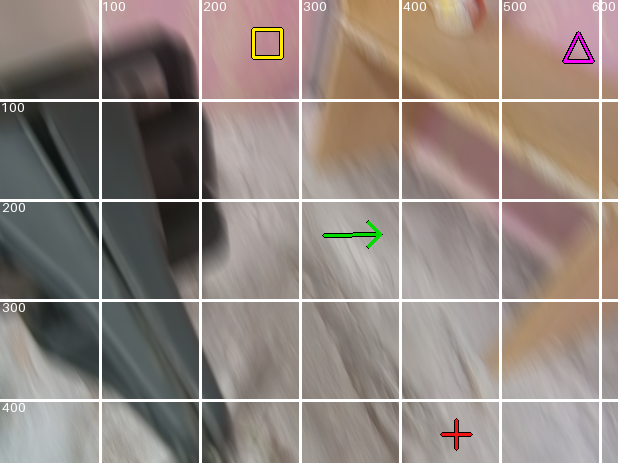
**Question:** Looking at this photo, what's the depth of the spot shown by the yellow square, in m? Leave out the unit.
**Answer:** 0.893

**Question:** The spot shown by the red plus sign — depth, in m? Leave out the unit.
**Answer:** 0.477

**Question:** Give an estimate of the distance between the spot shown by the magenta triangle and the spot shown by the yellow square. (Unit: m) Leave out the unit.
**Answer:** 0.486

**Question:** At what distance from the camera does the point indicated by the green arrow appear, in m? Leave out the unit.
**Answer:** 0.683

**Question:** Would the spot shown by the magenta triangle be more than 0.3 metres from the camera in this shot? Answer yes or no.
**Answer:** Yes

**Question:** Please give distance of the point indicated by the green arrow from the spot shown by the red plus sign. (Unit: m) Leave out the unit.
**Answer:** 0.281

